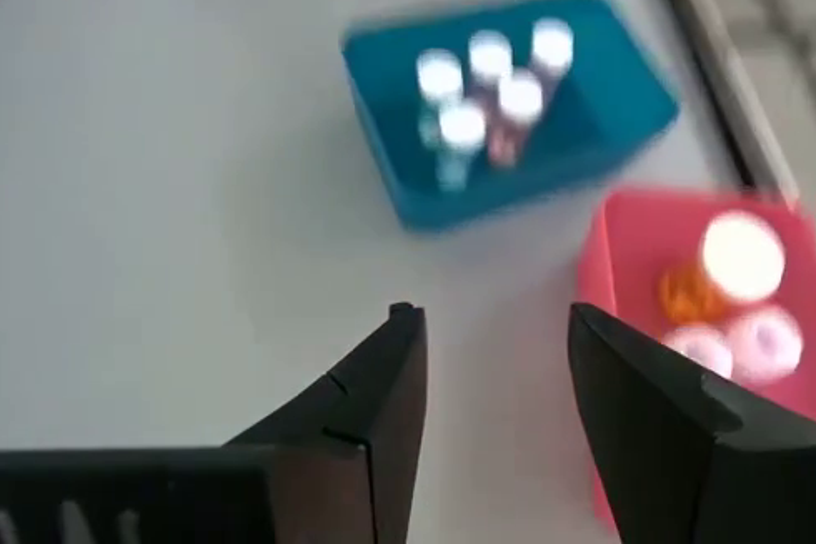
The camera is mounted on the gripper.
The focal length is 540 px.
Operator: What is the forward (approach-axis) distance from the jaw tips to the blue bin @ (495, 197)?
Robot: 0.215 m
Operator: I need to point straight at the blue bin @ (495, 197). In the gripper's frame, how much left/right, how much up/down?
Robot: 0.011 m right, 0.034 m down
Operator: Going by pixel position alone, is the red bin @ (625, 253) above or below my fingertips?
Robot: above
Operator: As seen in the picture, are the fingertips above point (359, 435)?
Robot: yes
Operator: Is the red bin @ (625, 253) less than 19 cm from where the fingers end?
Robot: no
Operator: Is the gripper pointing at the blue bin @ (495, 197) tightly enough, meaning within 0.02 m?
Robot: no
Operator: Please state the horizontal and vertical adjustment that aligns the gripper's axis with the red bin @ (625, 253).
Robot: 0.096 m right, 0.075 m down
